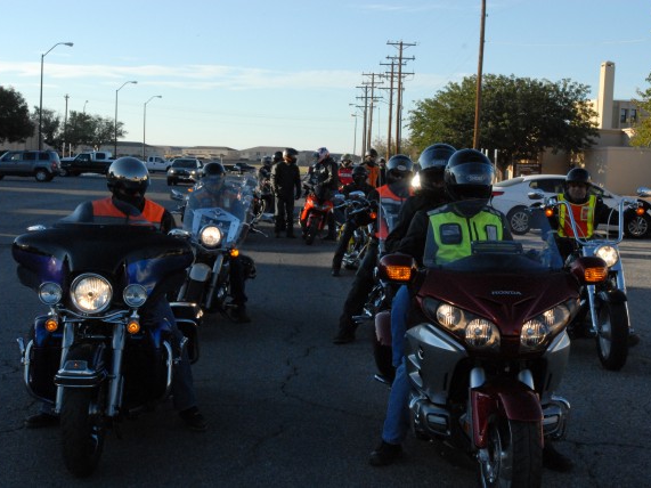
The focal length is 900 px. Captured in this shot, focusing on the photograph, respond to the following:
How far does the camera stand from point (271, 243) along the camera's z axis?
60.9 ft

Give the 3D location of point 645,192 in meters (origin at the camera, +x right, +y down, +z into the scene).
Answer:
(3.17, -0.51, 8.90)

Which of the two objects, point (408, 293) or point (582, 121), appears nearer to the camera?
point (408, 293)

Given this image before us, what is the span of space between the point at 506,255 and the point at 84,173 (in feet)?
229

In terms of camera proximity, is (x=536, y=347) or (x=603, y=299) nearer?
(x=536, y=347)

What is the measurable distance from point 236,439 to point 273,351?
2.58 metres

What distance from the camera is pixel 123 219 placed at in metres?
5.28

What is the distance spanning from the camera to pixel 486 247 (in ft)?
14.4

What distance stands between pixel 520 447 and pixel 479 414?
0.26 m

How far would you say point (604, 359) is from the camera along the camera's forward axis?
25.3 ft

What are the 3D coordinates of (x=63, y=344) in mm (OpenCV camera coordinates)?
(-1390, 535, 4776)

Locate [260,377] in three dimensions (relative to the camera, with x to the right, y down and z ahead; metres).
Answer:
(-0.51, 1.05, 7.07)

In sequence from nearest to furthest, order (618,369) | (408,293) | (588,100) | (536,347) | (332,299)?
1. (536,347)
2. (408,293)
3. (618,369)
4. (332,299)
5. (588,100)

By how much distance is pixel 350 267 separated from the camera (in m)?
14.2

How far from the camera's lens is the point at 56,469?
4.85 meters

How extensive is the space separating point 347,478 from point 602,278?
1702mm

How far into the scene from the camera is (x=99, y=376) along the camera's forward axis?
14.8 ft

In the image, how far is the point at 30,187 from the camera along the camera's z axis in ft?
144

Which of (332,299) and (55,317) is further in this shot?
(332,299)

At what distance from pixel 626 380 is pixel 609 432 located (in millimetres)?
1622

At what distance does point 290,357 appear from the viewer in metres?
7.85

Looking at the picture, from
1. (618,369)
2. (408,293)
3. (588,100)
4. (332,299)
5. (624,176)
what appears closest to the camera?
(408,293)

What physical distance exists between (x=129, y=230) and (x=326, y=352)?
346cm
